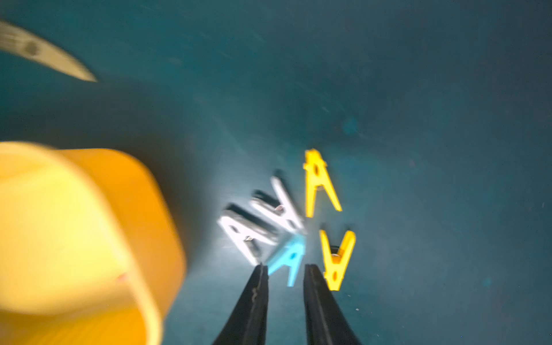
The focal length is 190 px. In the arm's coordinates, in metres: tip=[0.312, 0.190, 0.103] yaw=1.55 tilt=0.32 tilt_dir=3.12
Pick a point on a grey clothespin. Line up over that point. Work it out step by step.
Grey clothespin: pixel (284, 216)
Where the gripper would land: (284, 215)
Error right in the picture ≈ 0.001 m
Error up in the picture ≈ -0.001 m
Picture right, in the arm's axes = (cos(yaw), sin(yaw)) = (cos(1.55), sin(1.55)) = (0.021, 1.000)
Picture up, in the arm's axes = (-sin(yaw), cos(yaw)) = (-1.000, 0.021)
Move = error right × picture right + error up × picture up = 0.001 × (0.021, 1.000) + (-0.001) × (-1.000, 0.021) = (0.001, 0.001) m
Goal = tip + move = (0.312, 0.190) + (0.001, 0.001) = (0.313, 0.191) m
Length of the move = √(0.001² + 0.001²) = 0.001 m
Lined up already (within 0.02 m)? 0.001 < 0.02, so yes
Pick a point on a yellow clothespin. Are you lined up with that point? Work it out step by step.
Yellow clothespin: pixel (315, 166)
Where the gripper would land: (284, 215)
Error right in the picture ≈ 0.027 m
Error up in the picture ≈ 0.043 m
Picture right, in the arm's axes = (cos(yaw), sin(yaw)) = (cos(1.55), sin(1.55)) = (0.021, 1.000)
Picture up, in the arm's axes = (-sin(yaw), cos(yaw)) = (-1.000, 0.021)
Move = error right × picture right + error up × picture up = 0.027 × (0.021, 1.000) + 0.043 × (-1.000, 0.021) = (-0.042, 0.028) m
Goal = tip + move = (0.312, 0.190) + (-0.042, 0.028) = (0.270, 0.218) m
Length of the move = √((-0.042)² + 0.028²) = 0.050 m
Lined up (within 0.02 m)? 0.050 ≥ 0.02, so no
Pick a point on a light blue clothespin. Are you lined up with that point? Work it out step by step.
Light blue clothespin: pixel (288, 255)
Where the gripper would land: (284, 215)
Error right in the picture ≈ 0.005 m
Error up in the picture ≈ -0.041 m
Picture right, in the arm's axes = (cos(yaw), sin(yaw)) = (cos(1.55), sin(1.55)) = (0.021, 1.000)
Picture up, in the arm's axes = (-sin(yaw), cos(yaw)) = (-1.000, 0.021)
Move = error right × picture right + error up × picture up = 0.005 × (0.021, 1.000) + (-0.041) × (-1.000, 0.021) = (0.041, 0.004) m
Goal = tip + move = (0.312, 0.190) + (0.041, 0.004) = (0.353, 0.194) m
Length of the move = √(0.041² + 0.004²) = 0.041 m
Lined up (within 0.02 m)? 0.041 ≥ 0.02, so no
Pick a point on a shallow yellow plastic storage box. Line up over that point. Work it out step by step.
Shallow yellow plastic storage box: pixel (93, 264)
Where the gripper would land: (284, 215)
Error right in the picture ≈ -0.189 m
Error up in the picture ≈ -0.052 m
Picture right, in the arm's axes = (cos(yaw), sin(yaw)) = (cos(1.55), sin(1.55)) = (0.021, 1.000)
Picture up, in the arm's axes = (-sin(yaw), cos(yaw)) = (-1.000, 0.021)
Move = error right × picture right + error up × picture up = -0.189 × (0.021, 1.000) + (-0.052) × (-1.000, 0.021) = (0.048, -0.190) m
Goal = tip + move = (0.312, 0.190) + (0.048, -0.190) = (0.360, 0.000) m
Length of the move = √(0.048² + (-0.190)²) = 0.196 m
Lined up already (within 0.02 m)? 0.196 ≥ 0.02, so no
